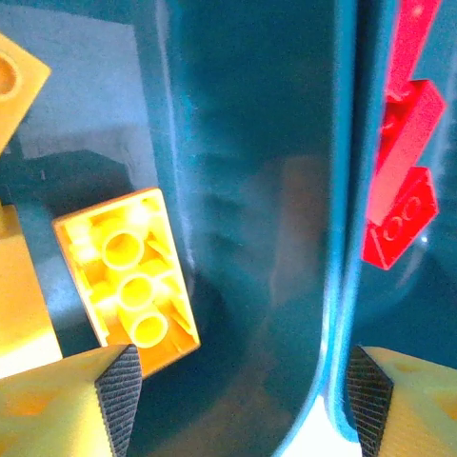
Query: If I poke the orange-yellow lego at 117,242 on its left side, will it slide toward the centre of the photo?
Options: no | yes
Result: yes
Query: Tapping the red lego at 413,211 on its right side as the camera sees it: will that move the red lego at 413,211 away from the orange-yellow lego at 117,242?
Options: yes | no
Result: no
